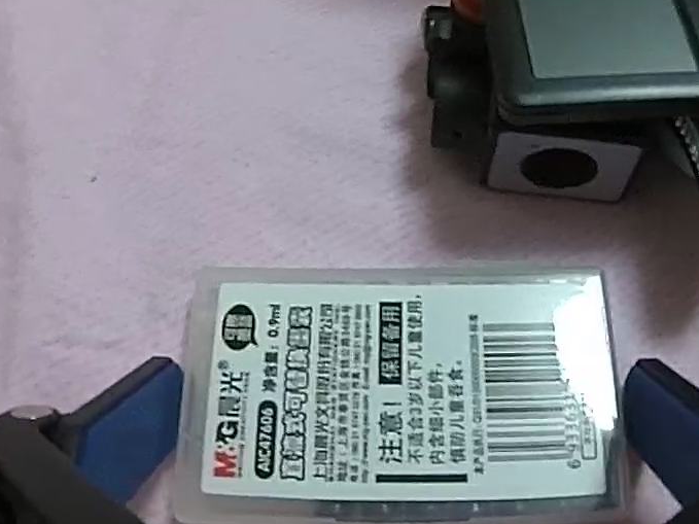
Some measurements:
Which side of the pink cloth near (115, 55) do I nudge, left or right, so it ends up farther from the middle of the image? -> right
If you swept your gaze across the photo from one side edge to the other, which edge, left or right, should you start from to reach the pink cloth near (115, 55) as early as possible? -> left
